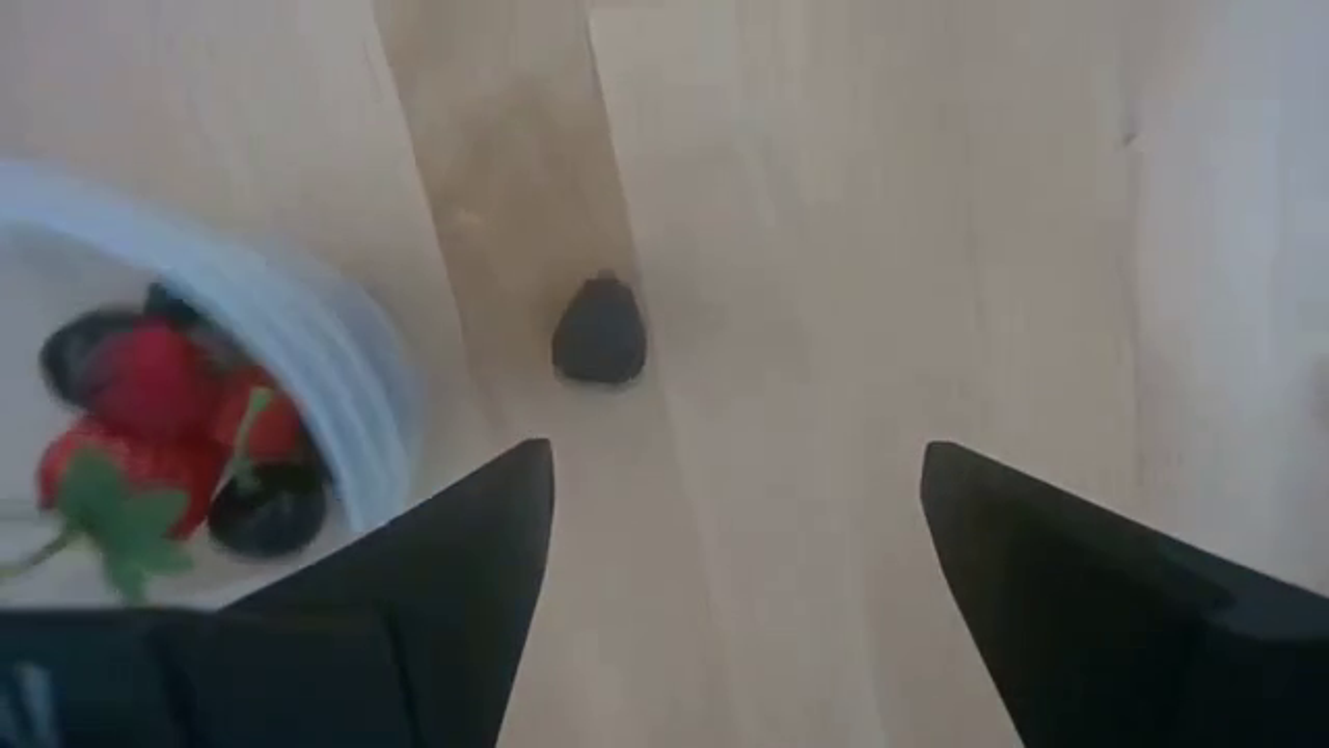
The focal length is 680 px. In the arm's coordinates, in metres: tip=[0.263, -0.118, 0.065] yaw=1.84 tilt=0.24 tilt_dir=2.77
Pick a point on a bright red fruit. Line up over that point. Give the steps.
Bright red fruit: pixel (154, 397)
Going straight down, the gripper lands at: (660, 395)
Error right in the picture: about -0.108 m
Error up in the picture: about 0.008 m
Picture right, in the arm's axes = (cos(yaw), sin(yaw)) = (cos(1.84), sin(1.84)) = (-0.266, 0.964)
Picture up, in the arm's axes = (-sin(yaw), cos(yaw)) = (-0.964, -0.266)
Move = error right * picture right + error up * picture up = -0.108 * (-0.266, 0.964) + 0.008 * (-0.964, -0.266) = (0.021, -0.106) m
Goal = tip + move = (0.263, -0.118) + (0.021, -0.106) = (0.284, -0.224) m
Length of the move = sqrt(0.021^2 + (-0.106)^2) = 0.108 m
Lined up before the move (within 0.02 m)? 0.108 >= 0.02, so no
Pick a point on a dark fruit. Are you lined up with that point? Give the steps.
Dark fruit: pixel (264, 518)
Going straight down, the gripper lands at: (660, 395)
Error right in the picture: about -0.093 m
Error up in the picture: about -0.021 m
Picture right, in the arm's axes = (cos(yaw), sin(yaw)) = (cos(1.84), sin(1.84)) = (-0.266, 0.964)
Picture up, in the arm's axes = (-sin(yaw), cos(yaw)) = (-0.964, -0.266)
Move = error right * picture right + error up * picture up = -0.093 * (-0.266, 0.964) + (-0.021) * (-0.964, -0.266) = (0.045, -0.084) m
Goal = tip + move = (0.263, -0.118) + (0.045, -0.084) = (0.308, -0.202) m
Length of the move = sqrt(0.045^2 + (-0.084)^2) = 0.095 m
Lined up (within 0.02 m)? 0.095 >= 0.02, so no
